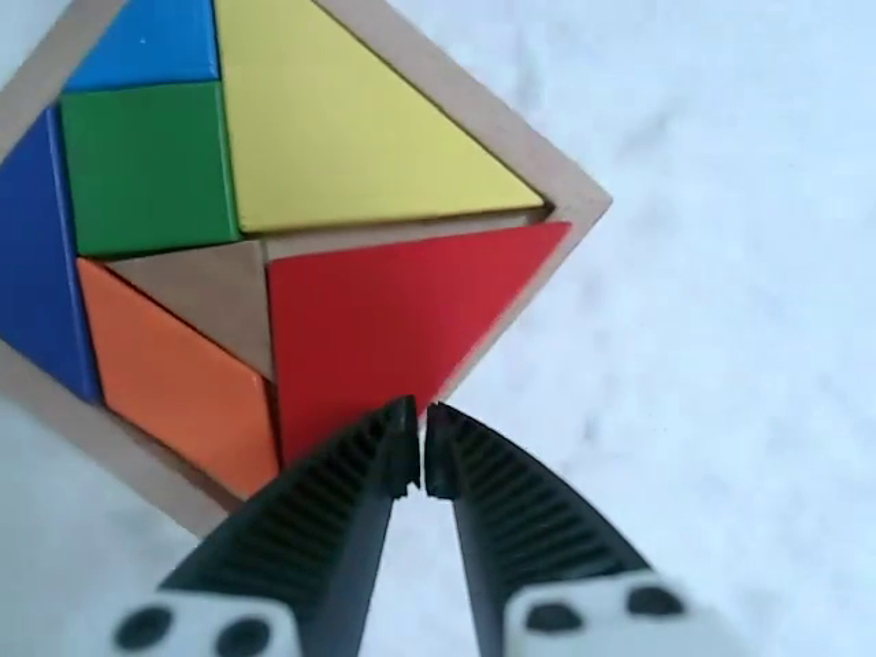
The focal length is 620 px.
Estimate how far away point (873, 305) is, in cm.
15.6
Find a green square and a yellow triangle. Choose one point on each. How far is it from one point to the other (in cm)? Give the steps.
Green square: at (147, 147), depth ≈ 13.8 cm
Yellow triangle: at (338, 143), depth ≈ 14.0 cm
Offset across the image ≈ 4.2 cm
Depth offset = 14.0 − 13.8 = 0.2 cm
Distance = √(offset across the image² + depth offset²) = √(4.2² + 0.2²) = 4.2 cm
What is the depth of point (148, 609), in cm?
7.5
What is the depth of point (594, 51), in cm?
15.1
